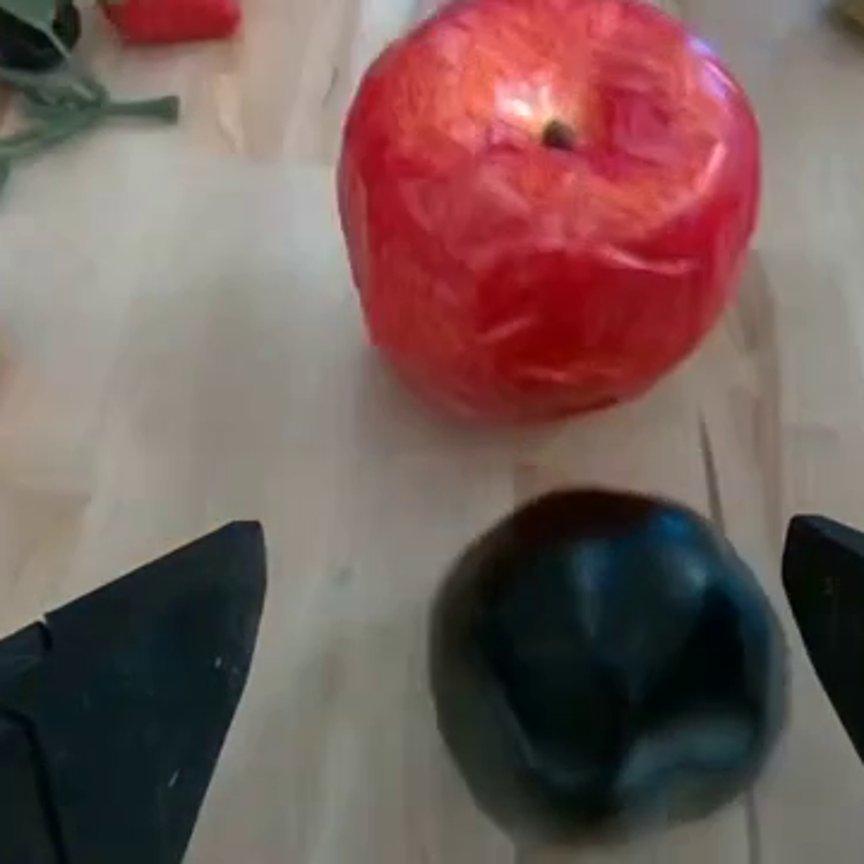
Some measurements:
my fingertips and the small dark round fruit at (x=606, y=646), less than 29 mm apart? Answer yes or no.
yes
